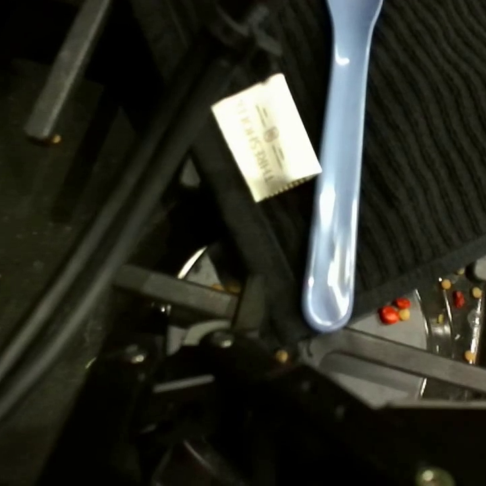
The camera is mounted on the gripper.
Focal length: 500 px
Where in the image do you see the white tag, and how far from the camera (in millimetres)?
(266, 139), 183 mm
